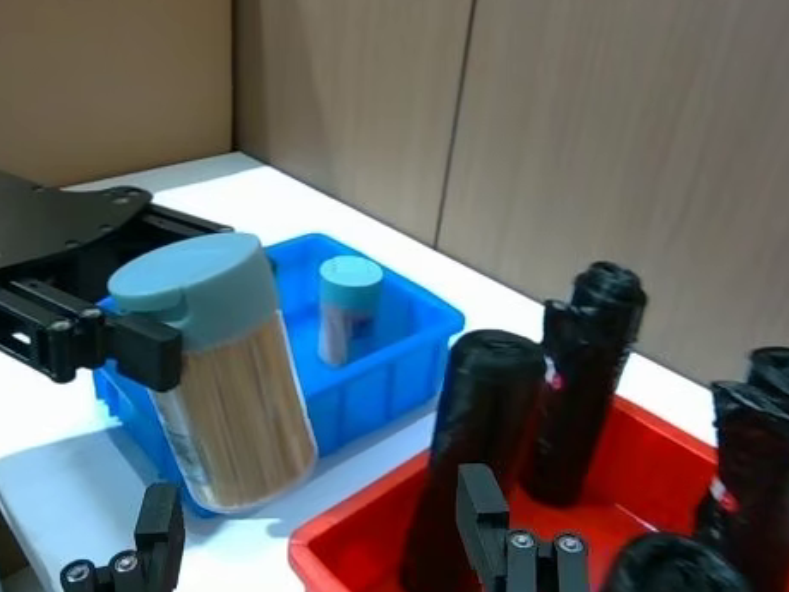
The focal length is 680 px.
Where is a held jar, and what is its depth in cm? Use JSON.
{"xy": [222, 371], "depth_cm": 20.1}
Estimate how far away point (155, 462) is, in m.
0.434
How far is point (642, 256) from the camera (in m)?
0.575
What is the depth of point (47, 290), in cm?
19.8
